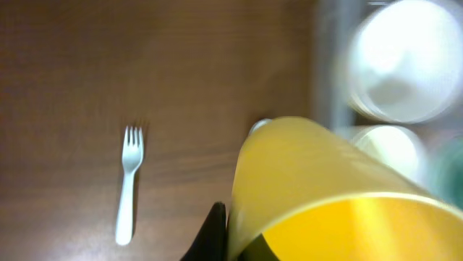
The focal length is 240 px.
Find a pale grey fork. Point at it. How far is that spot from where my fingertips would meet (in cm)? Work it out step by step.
Where the fingertips would meet: pixel (230, 214), depth ~ 9.5 cm
Pale grey fork: pixel (132, 147), depth ~ 29.5 cm
Forward = object depth - fingertip depth = 29.5 - 9.5 = 20.0 cm
Right of the fingertips ~ -12.5 cm
Down from the fingertips ~ -1.3 cm
Straight-line distance = sqrt(forward**2 + right**2 + down**2) = sqrt(20.0**2 + (-12.5)**2 + (-1.3)**2) = 23.6 cm
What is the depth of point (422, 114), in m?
0.250
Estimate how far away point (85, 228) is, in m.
0.314
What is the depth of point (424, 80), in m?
0.268
